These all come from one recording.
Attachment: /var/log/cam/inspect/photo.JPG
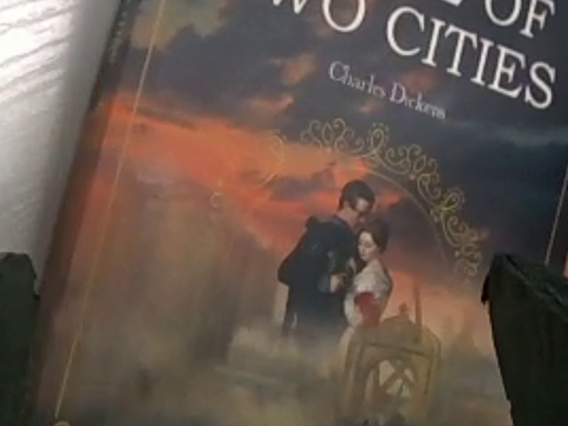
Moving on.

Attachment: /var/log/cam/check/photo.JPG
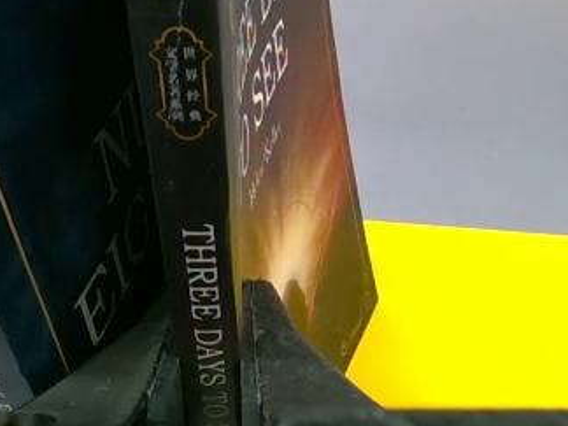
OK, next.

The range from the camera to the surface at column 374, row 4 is 0.406 metres.
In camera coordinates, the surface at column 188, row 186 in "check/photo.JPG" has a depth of 0.082 metres.
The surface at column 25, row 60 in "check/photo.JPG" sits 0.078 metres from the camera.
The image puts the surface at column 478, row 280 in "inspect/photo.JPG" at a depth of 0.236 metres.
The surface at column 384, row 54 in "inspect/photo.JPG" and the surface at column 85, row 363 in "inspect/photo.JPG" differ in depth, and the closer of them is the surface at column 85, row 363 in "inspect/photo.JPG".
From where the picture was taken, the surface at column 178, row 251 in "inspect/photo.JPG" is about 0.195 metres away.
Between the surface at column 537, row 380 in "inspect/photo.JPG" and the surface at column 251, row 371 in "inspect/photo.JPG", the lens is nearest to the surface at column 537, row 380 in "inspect/photo.JPG".
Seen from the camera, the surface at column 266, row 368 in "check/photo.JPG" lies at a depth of 0.092 metres.
